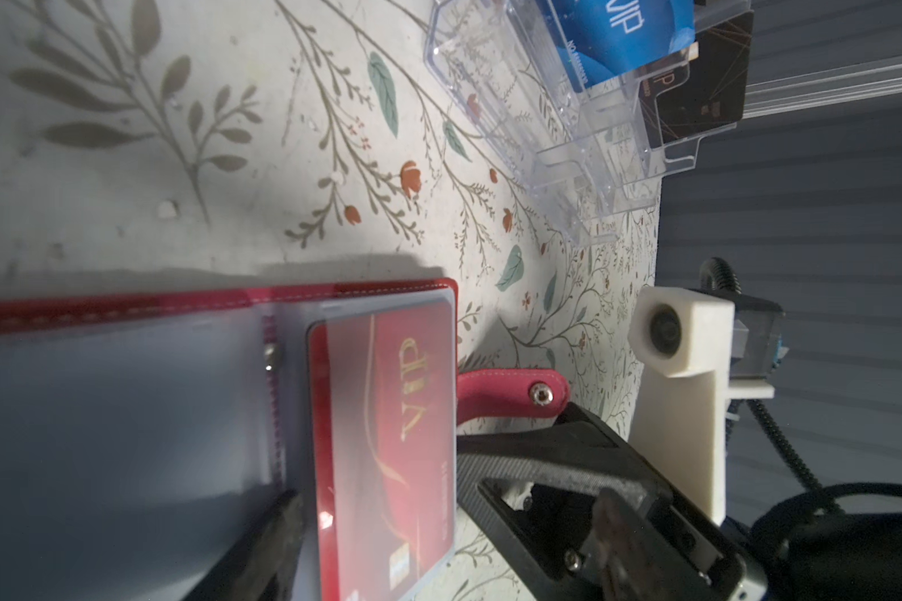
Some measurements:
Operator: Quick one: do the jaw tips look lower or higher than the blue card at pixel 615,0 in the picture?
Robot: Lower.
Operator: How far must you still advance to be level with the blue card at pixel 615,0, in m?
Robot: Roughly 0.126 meters.
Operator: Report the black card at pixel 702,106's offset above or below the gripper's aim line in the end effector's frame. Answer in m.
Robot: 0.078 meters up.
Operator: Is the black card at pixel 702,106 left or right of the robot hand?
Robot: Right.
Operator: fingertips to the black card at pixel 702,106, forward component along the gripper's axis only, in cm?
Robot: Roughly 19.2 centimeters.
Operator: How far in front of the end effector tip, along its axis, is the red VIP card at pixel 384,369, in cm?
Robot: Roughly 2.4 centimeters.
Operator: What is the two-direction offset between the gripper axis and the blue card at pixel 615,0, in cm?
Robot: 6.8 centimeters right, then 11.7 centimeters up.
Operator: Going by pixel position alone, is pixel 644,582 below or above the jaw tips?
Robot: Below.
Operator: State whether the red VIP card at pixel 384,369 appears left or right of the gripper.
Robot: Left.
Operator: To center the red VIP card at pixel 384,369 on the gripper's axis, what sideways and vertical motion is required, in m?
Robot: 0.018 meters left, then 0.022 meters up.
